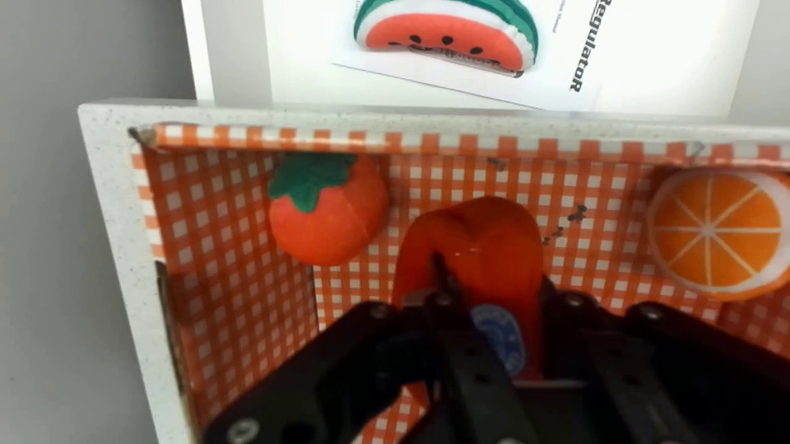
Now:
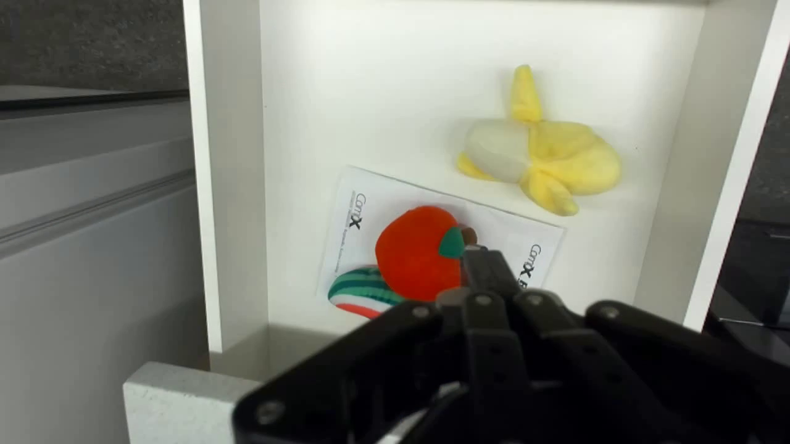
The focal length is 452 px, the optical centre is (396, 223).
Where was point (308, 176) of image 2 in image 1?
out of view
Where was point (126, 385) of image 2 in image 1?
[81, 108]
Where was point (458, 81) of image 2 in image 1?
out of view
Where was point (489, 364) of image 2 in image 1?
on the gripper
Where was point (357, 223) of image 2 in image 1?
out of view
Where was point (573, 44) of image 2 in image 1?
out of view
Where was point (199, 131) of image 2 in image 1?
out of view
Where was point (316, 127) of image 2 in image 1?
out of view
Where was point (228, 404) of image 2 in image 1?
[227, 114]
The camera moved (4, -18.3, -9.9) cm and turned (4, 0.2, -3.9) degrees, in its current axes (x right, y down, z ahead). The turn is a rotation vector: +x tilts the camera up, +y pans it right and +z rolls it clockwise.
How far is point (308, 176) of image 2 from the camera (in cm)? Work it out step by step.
In image 1: out of view, so can't triangulate
Depth: about 45.4 cm
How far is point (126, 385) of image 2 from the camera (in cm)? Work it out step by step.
In image 1: (81, 108)
Lens distortion: small
With the camera's turn undone = (81, 108) rotated by (-4, -0.2, 3.9) degrees = (91, 120)
Disparity in y = 120 - 385 = -265 px
Pixels from centre = 120 - 223 = -103 px
Depth = (focal length * move down - pixels from centre * move ahead) / disparity = (452 * (-18.3) - (-103) * (-9.9)) / (-265) = (-8271.6 - 1019.7) / (-265) = -9291.3 / (-265) = 35.1 cm
